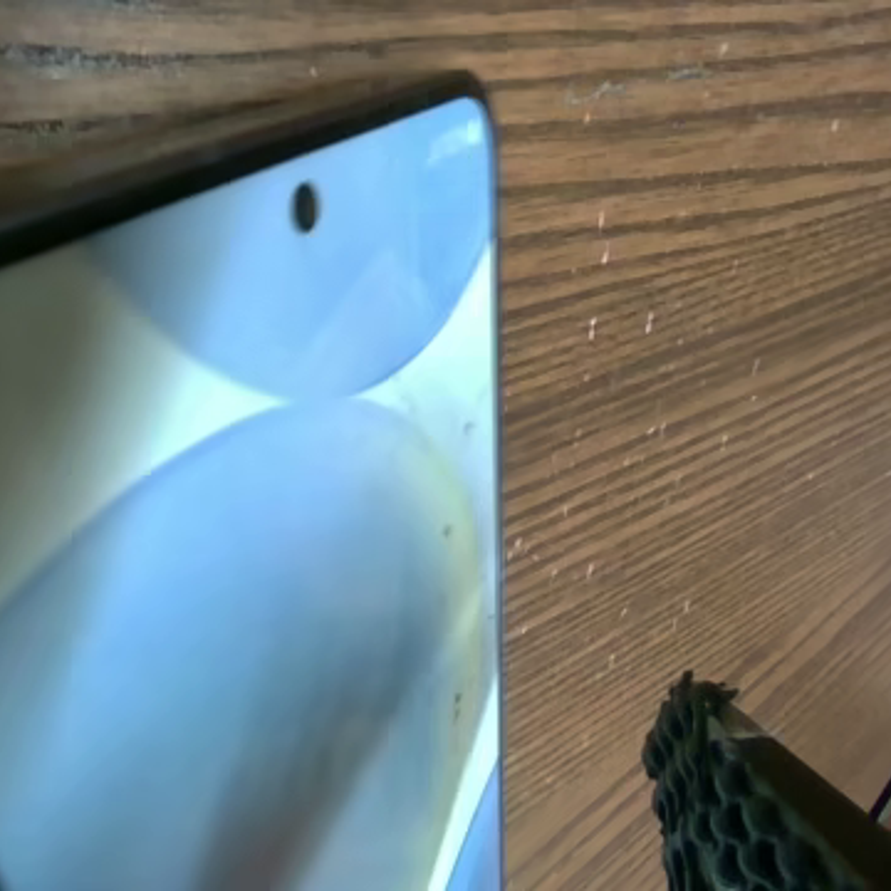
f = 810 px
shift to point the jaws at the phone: Left: 0.022 meters; up: 0.040 meters
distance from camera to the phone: 0.069 meters
